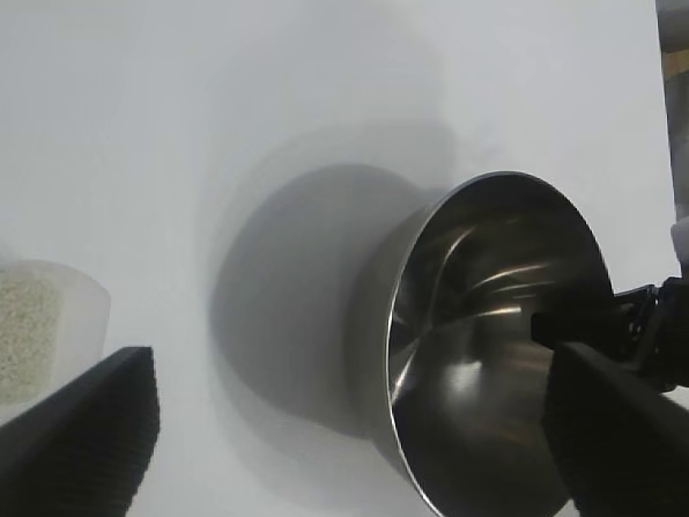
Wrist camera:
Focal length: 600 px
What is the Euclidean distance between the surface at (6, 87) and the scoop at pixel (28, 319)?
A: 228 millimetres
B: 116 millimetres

B

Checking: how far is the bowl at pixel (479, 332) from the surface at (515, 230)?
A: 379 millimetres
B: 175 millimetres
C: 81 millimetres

C

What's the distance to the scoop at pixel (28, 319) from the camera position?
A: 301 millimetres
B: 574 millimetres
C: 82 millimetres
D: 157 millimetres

A

